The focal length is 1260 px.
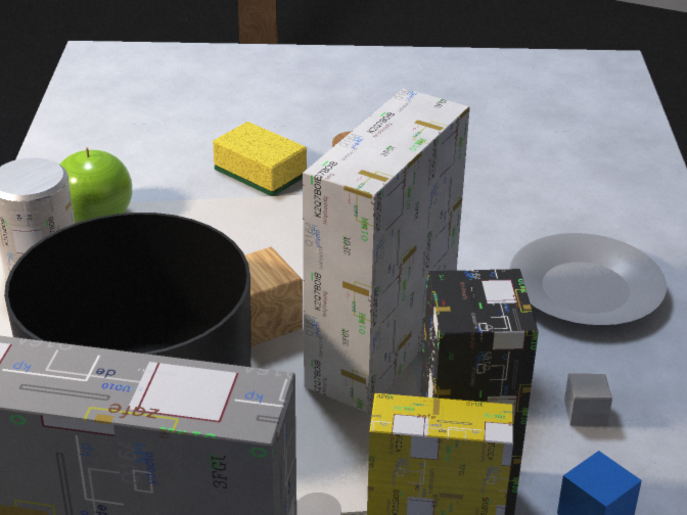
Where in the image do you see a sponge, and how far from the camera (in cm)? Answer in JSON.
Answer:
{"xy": [260, 158], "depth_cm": 134.3}

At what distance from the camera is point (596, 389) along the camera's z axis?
1.057m

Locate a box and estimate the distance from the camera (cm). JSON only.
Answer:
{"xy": [379, 242], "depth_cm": 98.0}

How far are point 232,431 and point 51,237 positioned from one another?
20.38 inches

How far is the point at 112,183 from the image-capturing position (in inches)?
49.46

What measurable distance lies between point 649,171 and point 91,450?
36.46 inches

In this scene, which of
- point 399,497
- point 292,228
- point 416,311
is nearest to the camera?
point 399,497

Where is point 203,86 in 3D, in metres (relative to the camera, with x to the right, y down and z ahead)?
(-0.173, -0.212, 1.557)

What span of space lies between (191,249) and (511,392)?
1.196 ft

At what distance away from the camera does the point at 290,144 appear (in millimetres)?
1368

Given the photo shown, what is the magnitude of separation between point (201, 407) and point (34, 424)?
0.277ft

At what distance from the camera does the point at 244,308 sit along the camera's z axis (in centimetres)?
101.9

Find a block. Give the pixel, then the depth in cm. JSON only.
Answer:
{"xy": [598, 488], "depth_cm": 95.0}

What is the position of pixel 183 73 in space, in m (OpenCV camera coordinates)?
(-0.202, -0.233, 1.585)

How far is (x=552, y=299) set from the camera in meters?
1.203

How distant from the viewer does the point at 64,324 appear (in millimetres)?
1133

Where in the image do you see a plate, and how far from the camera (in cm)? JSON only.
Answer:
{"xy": [590, 278], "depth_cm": 123.3}

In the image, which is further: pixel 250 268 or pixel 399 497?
pixel 250 268

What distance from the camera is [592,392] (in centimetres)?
105.4

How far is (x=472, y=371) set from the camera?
0.865 metres

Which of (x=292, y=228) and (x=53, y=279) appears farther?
(x=292, y=228)
